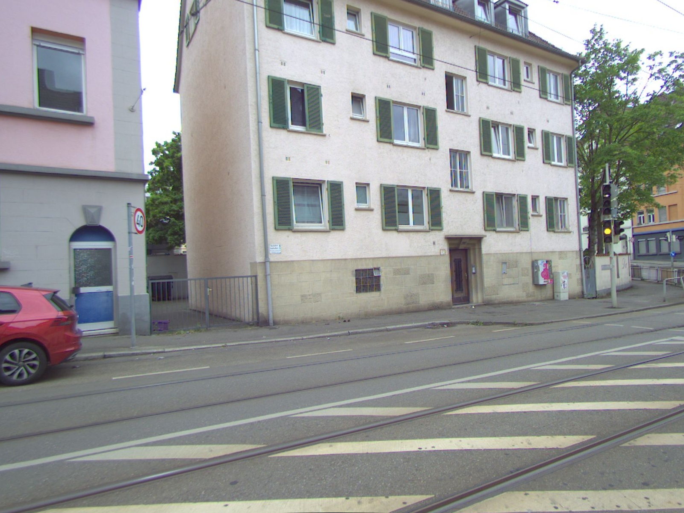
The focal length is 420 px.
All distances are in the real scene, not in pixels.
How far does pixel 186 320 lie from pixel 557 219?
16.9m

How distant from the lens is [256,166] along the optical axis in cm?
1215

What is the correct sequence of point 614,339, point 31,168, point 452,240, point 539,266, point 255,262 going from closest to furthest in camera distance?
point 614,339, point 31,168, point 255,262, point 452,240, point 539,266

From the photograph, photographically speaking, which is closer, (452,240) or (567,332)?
(567,332)

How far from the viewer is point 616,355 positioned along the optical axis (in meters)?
7.10

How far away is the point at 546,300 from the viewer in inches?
661

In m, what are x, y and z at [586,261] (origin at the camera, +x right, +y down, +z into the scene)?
(12.58, 0.24, 21.79)

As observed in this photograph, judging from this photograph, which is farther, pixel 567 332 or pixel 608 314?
pixel 608 314

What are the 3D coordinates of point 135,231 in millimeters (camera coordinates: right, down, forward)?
(-5153, -600, 10460)

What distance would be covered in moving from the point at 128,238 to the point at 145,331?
241 centimetres

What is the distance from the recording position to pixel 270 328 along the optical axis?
432 inches

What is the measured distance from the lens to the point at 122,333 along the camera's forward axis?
9.72 meters

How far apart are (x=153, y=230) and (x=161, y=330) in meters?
15.2

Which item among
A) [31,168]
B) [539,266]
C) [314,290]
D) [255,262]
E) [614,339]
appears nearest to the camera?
[614,339]

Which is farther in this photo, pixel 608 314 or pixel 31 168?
pixel 608 314

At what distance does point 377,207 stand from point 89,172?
27.8ft

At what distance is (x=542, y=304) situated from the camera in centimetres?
1549

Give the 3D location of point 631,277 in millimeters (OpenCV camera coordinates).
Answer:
(19471, 1339, 28488)

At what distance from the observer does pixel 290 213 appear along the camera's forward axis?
12.7 m

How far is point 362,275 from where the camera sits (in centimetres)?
1404

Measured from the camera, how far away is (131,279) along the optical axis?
10366 millimetres

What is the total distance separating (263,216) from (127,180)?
142 inches

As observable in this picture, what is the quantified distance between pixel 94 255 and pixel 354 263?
738cm
